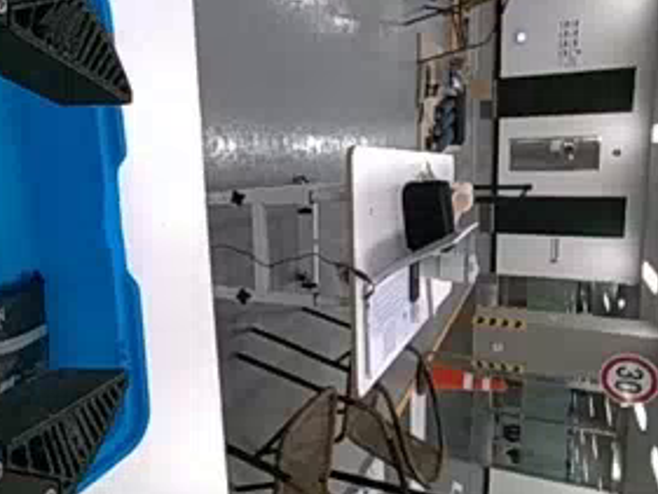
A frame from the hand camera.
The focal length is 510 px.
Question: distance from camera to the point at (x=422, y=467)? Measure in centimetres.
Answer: 203.5 centimetres.

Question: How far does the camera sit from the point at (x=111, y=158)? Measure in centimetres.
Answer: 32.7 centimetres.

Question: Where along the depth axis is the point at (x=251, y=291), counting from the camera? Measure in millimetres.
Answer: 1387 millimetres.

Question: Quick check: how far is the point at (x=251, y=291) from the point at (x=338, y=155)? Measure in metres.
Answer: 1.673 metres.

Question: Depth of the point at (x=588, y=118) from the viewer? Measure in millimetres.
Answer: 8973 millimetres.

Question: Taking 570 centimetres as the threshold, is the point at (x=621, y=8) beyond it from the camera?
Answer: Yes.

